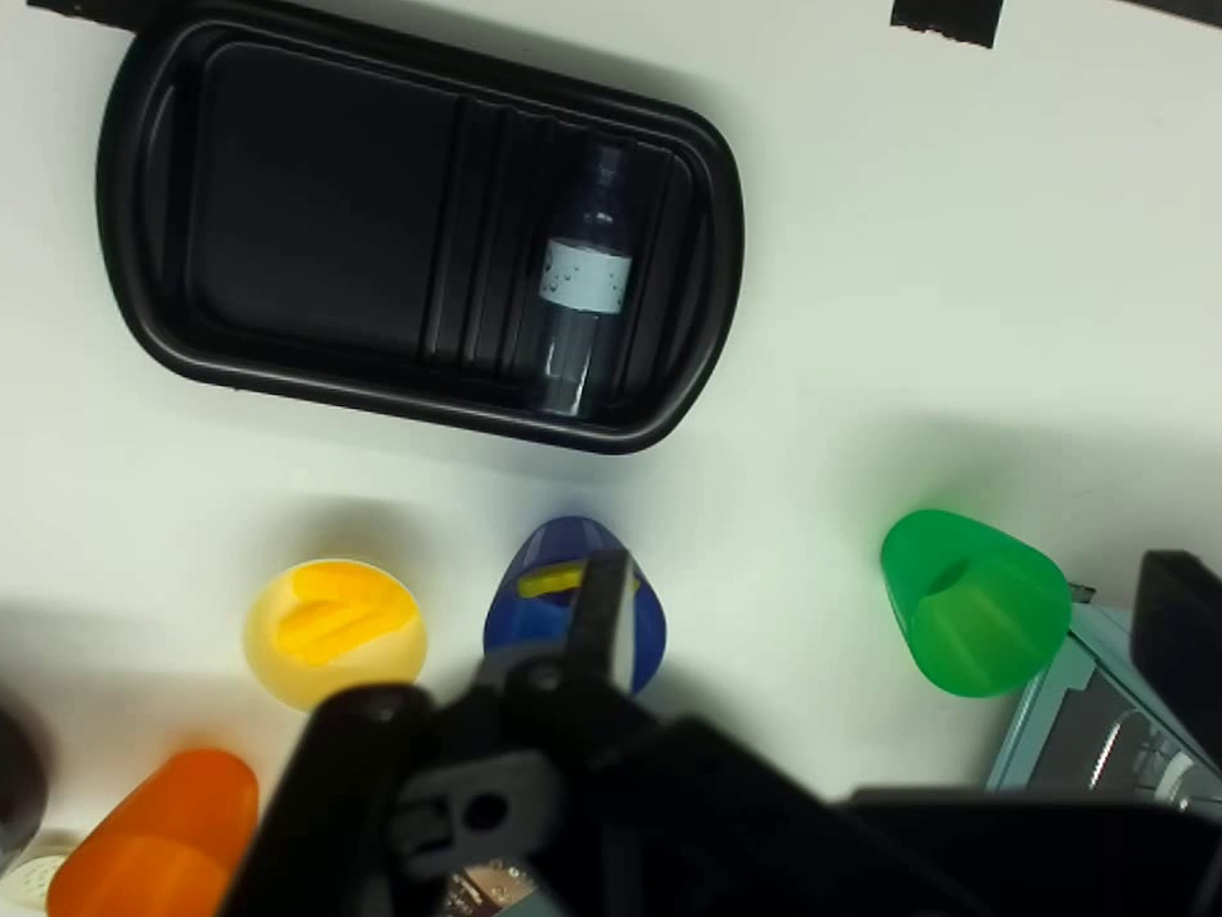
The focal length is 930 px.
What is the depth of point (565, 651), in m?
0.124
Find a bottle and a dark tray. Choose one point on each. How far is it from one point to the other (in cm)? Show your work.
Bottle: pixel (589, 240), depth: about 39.1 cm
Dark tray: pixel (341, 163), depth: about 39.7 cm
Gap across the image: about 11.2 cm
Depth gap = 39.7 - 39.1 = 0.6 cm
Straight-line distance = sqrt(gap across the image^2 + depth gap^2) = sqrt(11.2^2 + 0.6^2) = 11.2 cm
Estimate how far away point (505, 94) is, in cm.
38.3
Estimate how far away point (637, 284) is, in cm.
41.8
